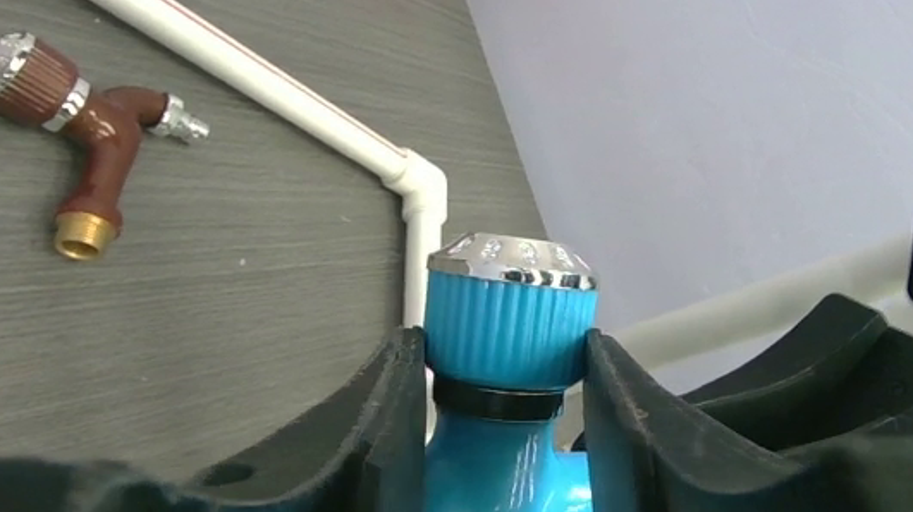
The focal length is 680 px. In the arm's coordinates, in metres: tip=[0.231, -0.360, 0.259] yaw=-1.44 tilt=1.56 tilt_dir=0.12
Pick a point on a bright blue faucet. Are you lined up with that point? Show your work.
Bright blue faucet: at (513, 301)
Where the gripper would land if lowered vertically: (509, 354)
Offset right in the picture ≈ -0.014 m
Offset up in the picture ≈ 0.001 m
Picture right, in the arm's axes = (cos(yaw), sin(yaw)) = (cos(-1.44), sin(-1.44)) = (0.130, -0.991)
Picture up, in the arm's axes = (-sin(yaw), cos(yaw)) = (0.991, 0.130)
Move = offset right * picture right + offset up * picture up = -0.014 * (0.130, -0.991) + 0.001 * (0.991, 0.130) = (-0.001, 0.014) m
New position = tip + move = (0.231, -0.360) + (-0.001, 0.014) = (0.230, -0.346) m
Distance to move = sqrt((-0.001)^2 + 0.014^2) = 0.014 m
Lined up (within 0.02 m)? 0.014 < 0.02, so yes
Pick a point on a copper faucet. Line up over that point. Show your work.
Copper faucet: at (24, 78)
Where the gripper would land if lowered vertically: (509, 354)
Offset right in the picture ≈ -0.093 m
Offset up in the picture ≈ 0.172 m
Picture right, in the arm's axes = (cos(yaw), sin(yaw)) = (cos(-1.44), sin(-1.44)) = (0.130, -0.991)
Picture up, in the arm's axes = (-sin(yaw), cos(yaw)) = (0.991, 0.130)
Move = offset right * picture right + offset up * picture up = -0.093 * (0.130, -0.991) + 0.172 * (0.991, 0.130) = (0.158, 0.115) m
New position = tip + move = (0.231, -0.360) + (0.158, 0.115) = (0.389, -0.245) m
Distance to move = sqrt(0.158^2 + 0.115^2) = 0.195 m
Lined up to begin with (within 0.02 m)? 0.195 >= 0.02, so no
